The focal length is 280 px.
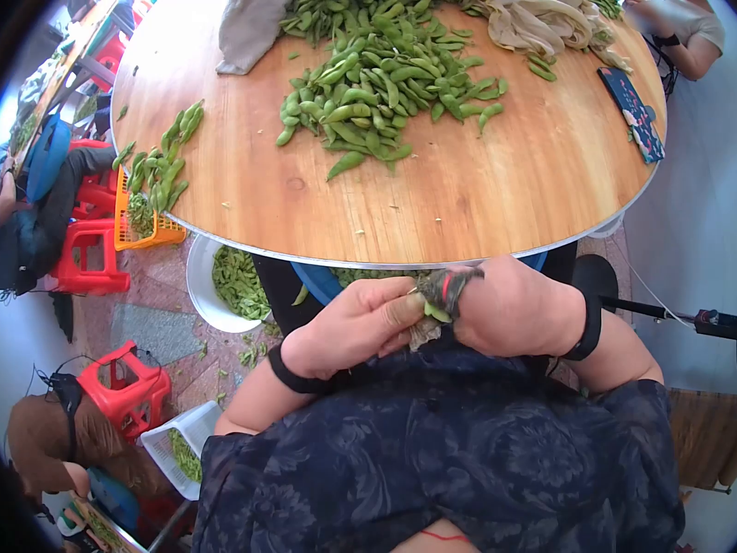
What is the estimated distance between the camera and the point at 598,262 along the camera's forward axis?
0.969 meters

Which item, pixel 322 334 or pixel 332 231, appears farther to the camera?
pixel 332 231

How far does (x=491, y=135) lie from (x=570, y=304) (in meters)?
0.187

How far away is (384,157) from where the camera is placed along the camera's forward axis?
9.62 inches

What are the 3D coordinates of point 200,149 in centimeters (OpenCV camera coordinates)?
(-20.0, -14.8, 26.4)

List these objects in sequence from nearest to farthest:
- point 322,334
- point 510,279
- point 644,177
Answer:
1. point 510,279
2. point 322,334
3. point 644,177

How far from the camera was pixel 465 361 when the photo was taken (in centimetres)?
29.5

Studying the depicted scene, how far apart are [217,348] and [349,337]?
1.108 m

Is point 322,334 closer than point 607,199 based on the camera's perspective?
Yes

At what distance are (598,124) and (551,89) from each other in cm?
8.3

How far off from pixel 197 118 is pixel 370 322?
1.026ft

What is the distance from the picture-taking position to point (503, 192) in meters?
0.252

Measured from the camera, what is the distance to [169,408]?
1.076 metres

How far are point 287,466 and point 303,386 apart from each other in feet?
0.268

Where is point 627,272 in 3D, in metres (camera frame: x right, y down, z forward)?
(1.231, -0.025, 0.927)

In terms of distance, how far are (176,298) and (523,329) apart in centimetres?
134.1

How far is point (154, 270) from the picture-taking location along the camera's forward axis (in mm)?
1084

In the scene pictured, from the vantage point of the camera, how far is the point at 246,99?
259 millimetres

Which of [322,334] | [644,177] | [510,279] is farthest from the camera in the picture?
[644,177]

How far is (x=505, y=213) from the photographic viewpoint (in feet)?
0.831

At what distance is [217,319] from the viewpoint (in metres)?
0.737

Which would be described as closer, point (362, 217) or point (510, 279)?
point (510, 279)

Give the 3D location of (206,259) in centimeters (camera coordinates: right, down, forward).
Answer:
(-49.3, -5.1, 75.6)
